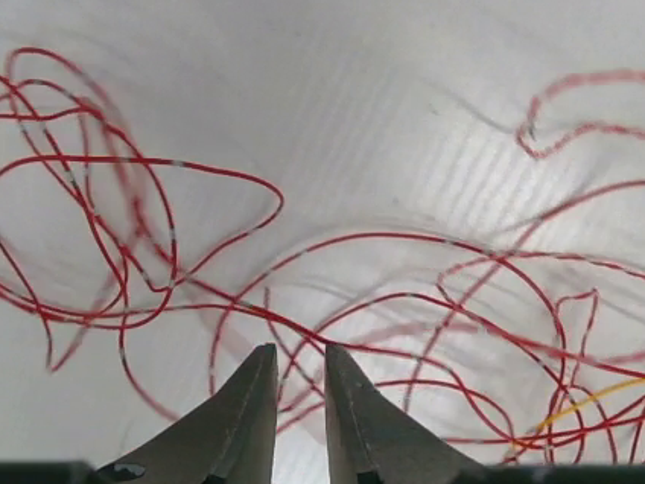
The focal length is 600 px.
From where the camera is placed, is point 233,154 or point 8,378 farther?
point 8,378

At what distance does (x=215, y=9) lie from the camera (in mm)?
196

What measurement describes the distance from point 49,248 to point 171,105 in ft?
0.237

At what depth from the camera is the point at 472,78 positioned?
0.659 ft

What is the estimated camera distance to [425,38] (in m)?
0.198

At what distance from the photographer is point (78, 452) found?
246 mm

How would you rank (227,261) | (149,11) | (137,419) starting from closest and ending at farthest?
(149,11)
(227,261)
(137,419)

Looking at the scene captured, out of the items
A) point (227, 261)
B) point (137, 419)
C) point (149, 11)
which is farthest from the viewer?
point (137, 419)

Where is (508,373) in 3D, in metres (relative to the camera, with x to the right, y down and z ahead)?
(0.071, 0.051, 0.230)

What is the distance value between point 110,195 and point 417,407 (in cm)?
14.3

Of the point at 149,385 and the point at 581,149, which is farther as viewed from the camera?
the point at 149,385

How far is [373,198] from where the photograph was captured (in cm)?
21.2

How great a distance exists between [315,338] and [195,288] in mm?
50

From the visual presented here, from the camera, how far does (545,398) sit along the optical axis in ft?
0.764

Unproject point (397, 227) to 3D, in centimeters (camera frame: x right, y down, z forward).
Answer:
(2.5, -0.5, 21.5)

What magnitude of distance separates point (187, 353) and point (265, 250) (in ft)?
0.176

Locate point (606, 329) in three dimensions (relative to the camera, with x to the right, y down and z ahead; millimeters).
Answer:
(105, 33, 224)

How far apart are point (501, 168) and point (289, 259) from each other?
0.081 meters

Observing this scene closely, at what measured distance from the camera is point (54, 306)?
0.226 meters

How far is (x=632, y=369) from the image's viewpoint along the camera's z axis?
0.229 metres

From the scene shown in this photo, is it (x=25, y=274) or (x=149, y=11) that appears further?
(x=25, y=274)

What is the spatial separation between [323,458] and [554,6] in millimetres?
187

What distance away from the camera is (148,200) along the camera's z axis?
0.214 meters
